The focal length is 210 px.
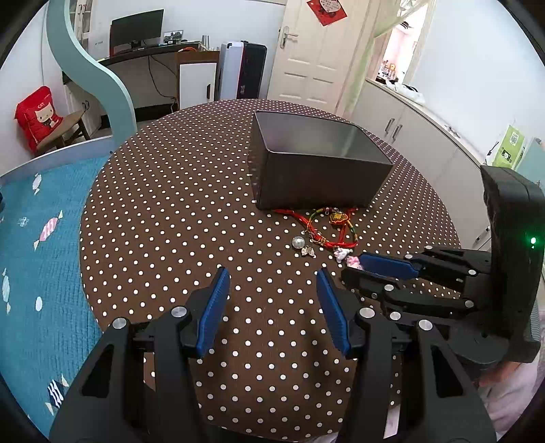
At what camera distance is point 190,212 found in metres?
0.194

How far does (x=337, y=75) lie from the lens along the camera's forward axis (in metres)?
1.830

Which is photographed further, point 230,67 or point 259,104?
point 230,67

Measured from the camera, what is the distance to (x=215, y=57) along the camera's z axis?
1090mm

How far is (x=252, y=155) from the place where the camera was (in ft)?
0.746

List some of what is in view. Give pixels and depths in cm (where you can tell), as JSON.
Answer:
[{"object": "brown dotted tablecloth", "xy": [170, 221], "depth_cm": 18.2}, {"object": "blue patterned bedspread", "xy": [31, 256]}]

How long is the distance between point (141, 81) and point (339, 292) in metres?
2.365

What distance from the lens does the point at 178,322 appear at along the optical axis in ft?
0.221

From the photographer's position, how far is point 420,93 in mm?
1073

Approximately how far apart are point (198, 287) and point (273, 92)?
222.5 centimetres

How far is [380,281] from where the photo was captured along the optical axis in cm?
13.5

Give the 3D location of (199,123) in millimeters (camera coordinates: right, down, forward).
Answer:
(-126, -165, 316)

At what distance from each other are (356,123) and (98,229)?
1.458 meters

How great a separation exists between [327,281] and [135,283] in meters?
0.145

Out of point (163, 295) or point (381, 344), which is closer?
point (381, 344)

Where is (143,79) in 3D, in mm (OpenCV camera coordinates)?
(-1281, -1388, 1433)

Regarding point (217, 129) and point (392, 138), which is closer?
point (217, 129)

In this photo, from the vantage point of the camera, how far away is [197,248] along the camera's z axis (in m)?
0.171
